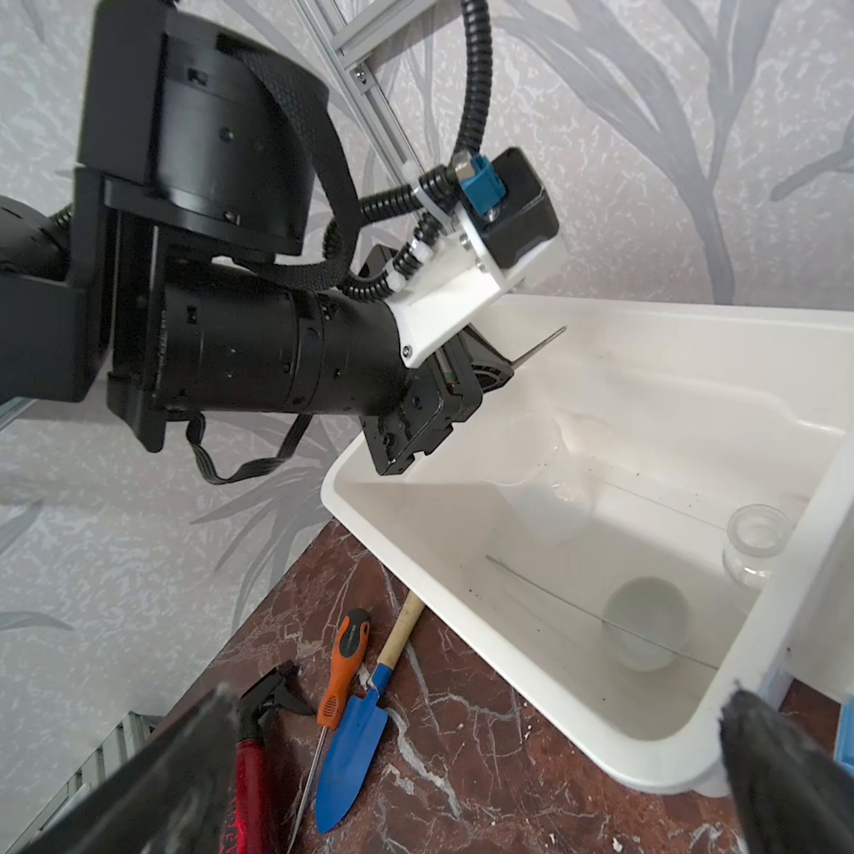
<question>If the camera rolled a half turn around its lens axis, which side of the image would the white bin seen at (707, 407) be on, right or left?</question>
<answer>left</answer>
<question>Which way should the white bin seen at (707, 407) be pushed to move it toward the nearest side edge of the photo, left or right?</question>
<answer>right</answer>
